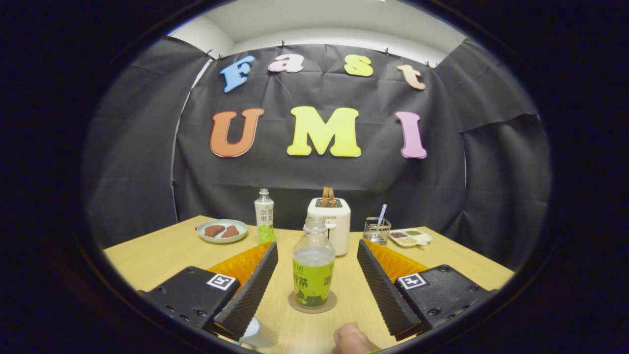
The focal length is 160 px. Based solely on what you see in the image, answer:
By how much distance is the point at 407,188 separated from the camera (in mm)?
671

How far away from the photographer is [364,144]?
2.243ft

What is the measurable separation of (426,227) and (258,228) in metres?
0.691

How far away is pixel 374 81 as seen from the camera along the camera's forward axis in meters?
0.697

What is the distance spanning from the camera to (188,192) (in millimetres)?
660

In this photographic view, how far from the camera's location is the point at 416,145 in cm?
66.9

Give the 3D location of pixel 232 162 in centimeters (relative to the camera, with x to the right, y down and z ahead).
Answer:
(-41.2, -10.0, 67.3)

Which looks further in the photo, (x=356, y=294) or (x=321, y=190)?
(x=321, y=190)

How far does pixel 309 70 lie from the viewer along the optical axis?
0.693 meters

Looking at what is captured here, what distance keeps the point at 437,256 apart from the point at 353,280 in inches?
10.84

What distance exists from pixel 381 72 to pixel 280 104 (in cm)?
66.9

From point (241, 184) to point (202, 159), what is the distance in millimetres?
306

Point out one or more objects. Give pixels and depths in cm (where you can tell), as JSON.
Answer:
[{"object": "bottle", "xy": [313, 268], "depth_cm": 16.3}, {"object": "table", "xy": [152, 255]}, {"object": "cup", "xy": [257, 333]}, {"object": "coaster", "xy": [331, 302]}]

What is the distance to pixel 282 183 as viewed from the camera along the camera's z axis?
673 millimetres

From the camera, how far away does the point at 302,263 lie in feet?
0.544

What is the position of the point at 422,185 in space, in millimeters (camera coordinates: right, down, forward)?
(515, 28, 668)

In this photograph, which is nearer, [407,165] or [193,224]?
[193,224]

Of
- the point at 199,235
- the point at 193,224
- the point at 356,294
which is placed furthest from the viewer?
the point at 193,224
